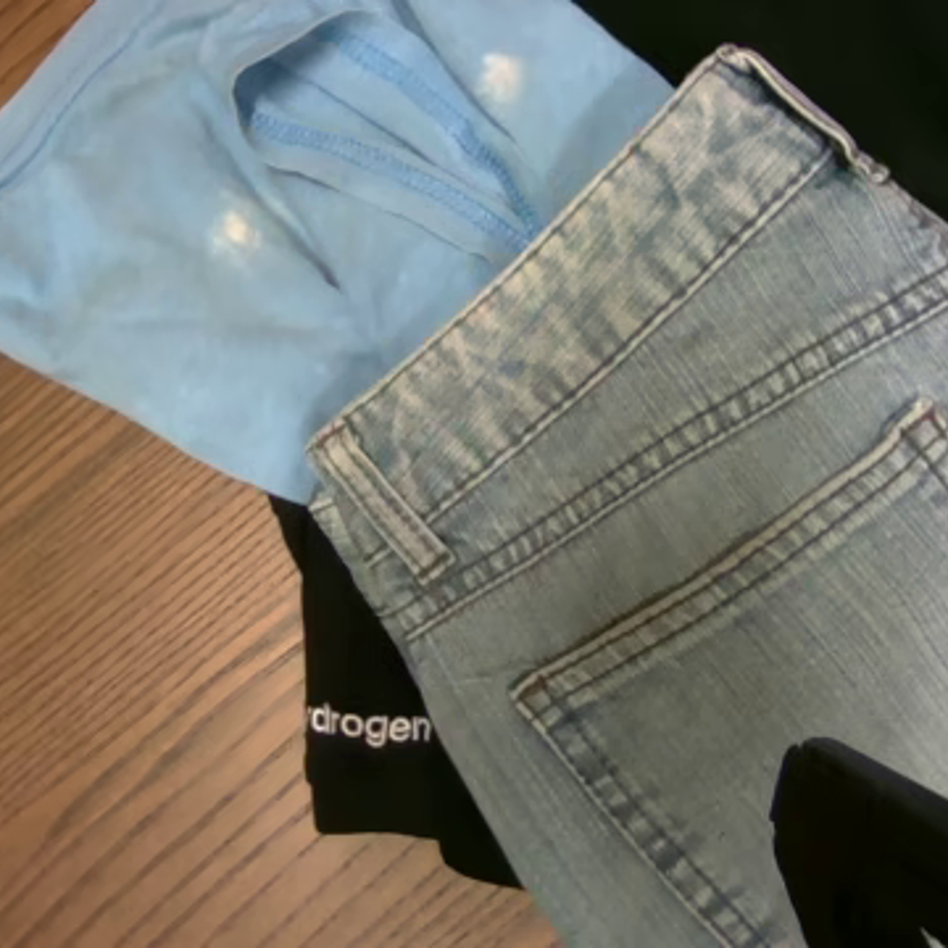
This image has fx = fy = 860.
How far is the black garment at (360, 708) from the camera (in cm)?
27.5
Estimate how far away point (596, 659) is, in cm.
23.4
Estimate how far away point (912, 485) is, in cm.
21.7
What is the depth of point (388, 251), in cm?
25.2
